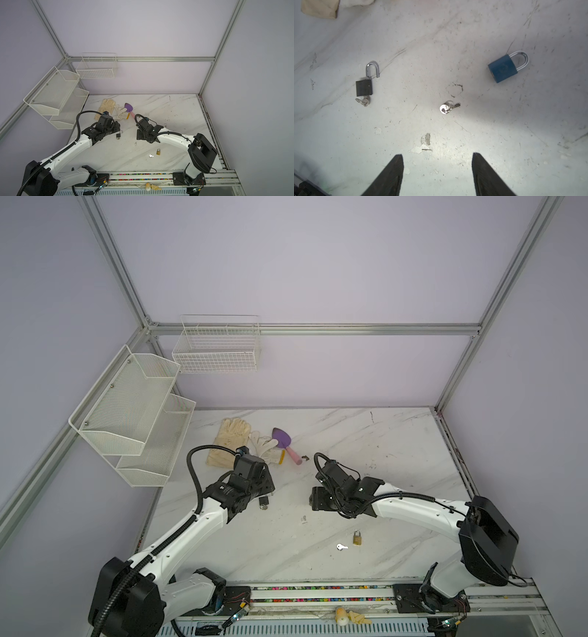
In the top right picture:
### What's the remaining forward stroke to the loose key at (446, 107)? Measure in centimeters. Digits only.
8.7

